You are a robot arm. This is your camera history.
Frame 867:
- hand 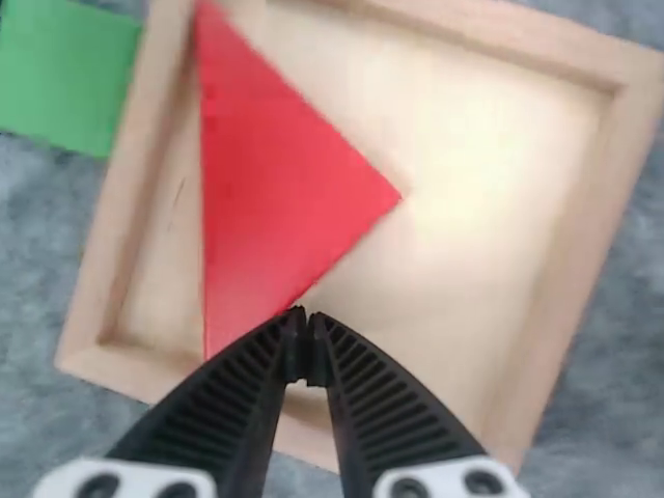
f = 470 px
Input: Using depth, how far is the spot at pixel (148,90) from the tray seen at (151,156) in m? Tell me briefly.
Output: Around 0.016 m, point to point.
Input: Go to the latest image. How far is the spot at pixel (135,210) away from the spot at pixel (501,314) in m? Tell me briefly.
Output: Around 0.097 m, point to point.
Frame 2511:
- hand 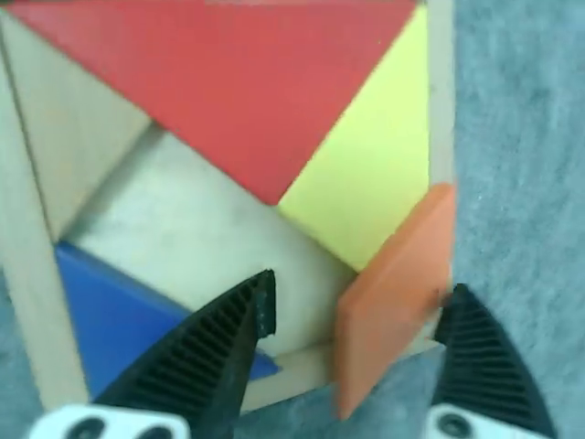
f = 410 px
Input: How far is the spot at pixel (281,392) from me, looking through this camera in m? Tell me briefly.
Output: About 0.122 m.
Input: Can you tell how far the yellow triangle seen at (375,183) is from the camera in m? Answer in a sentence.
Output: Its depth is about 0.119 m.
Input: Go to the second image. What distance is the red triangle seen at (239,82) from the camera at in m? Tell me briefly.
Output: Maybe 0.099 m.
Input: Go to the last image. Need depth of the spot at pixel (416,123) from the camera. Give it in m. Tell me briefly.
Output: Estimated at 0.120 m.
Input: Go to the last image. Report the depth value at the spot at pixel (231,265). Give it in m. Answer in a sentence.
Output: The spot at pixel (231,265) sits about 0.114 m away.
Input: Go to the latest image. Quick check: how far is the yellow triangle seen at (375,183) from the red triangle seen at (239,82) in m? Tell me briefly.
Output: Close to 0.047 m.
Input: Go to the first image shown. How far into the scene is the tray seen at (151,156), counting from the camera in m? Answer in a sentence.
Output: That's 0.117 m.
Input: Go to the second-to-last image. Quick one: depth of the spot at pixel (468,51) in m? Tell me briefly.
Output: 0.116 m or so.
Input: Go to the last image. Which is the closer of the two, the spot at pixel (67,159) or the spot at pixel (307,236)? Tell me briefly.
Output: Closer: the spot at pixel (67,159)
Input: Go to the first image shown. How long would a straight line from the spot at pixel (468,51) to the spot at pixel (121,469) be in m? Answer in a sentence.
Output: They're about 0.113 m apart.
